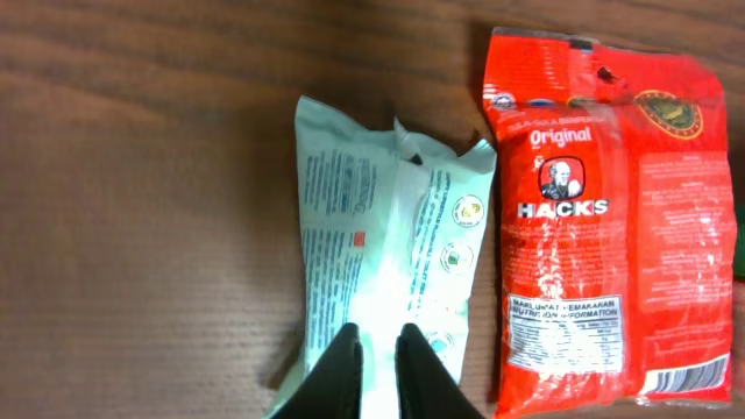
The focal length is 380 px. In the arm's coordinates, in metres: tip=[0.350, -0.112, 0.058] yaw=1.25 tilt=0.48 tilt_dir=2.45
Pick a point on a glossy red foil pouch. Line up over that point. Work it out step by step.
Glossy red foil pouch: pixel (609, 116)
Spot straight below the gripper: (350, 300)
Offset right in the image ≈ 0.100 m
Offset up in the image ≈ 0.070 m
Image right, in the arm's axes = (cos(yaw), sin(yaw)) = (cos(1.25), sin(1.25)) = (0.315, 0.949)
Image up, in the arm's axes = (-sin(yaw), cos(yaw)) = (-0.949, 0.315)
Move = offset right * image right + offset up * image up = 0.100 * (0.315, 0.949) + 0.070 * (-0.949, 0.315) = (-0.035, 0.117) m
Goal = tip + move = (0.350, -0.112) + (-0.035, 0.117) = (0.315, 0.005) m
Length of the move = sqrt((-0.035)^2 + 0.117^2) = 0.122 m
Lined up to begin with (within 0.02 m)? 0.122 >= 0.02, so no
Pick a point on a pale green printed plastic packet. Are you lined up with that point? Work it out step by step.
Pale green printed plastic packet: pixel (394, 196)
Spot straight below the gripper: (350, 300)
Offset right in the image ≈ 0.015 m
Offset up in the image ≈ 0.038 m
Image right, in the arm's axes = (cos(yaw), sin(yaw)) = (cos(1.25), sin(1.25)) = (0.315, 0.949)
Image up, in the arm's axes = (-sin(yaw), cos(yaw)) = (-0.949, 0.315)
Move = offset right * image right + offset up * image up = 0.015 * (0.315, 0.949) + 0.038 * (-0.949, 0.315) = (-0.031, 0.026) m
Goal = tip + move = (0.350, -0.112) + (-0.031, 0.026) = (0.319, -0.086) m
Length of the move = sqrt((-0.031)^2 + 0.026^2) = 0.040 m
Lined up (within 0.02 m)? 0.040 >= 0.02, so no
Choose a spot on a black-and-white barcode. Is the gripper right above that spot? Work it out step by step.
Black-and-white barcode: pixel (696, 377)
Spot straight below the gripper: (350, 300)
Offset right in the image ≈ 0.146 m
Offset up in the image ≈ -0.038 m
Image right, in the arm's axes = (cos(yaw), sin(yaw)) = (cos(1.25), sin(1.25)) = (0.315, 0.949)
Image up, in the arm's axes = (-sin(yaw), cos(yaw)) = (-0.949, 0.315)
Move = offset right * image right + offset up * image up = 0.146 * (0.315, 0.949) + (-0.038) * (-0.949, 0.315) = (0.082, 0.127) m
Goal = tip + move = (0.350, -0.112) + (0.082, 0.127) = (0.432, 0.015) m
Length of the move = sqrt(0.082^2 + 0.127^2) = 0.151 m
Lined up (within 0.02 m)? 0.151 >= 0.02, so no
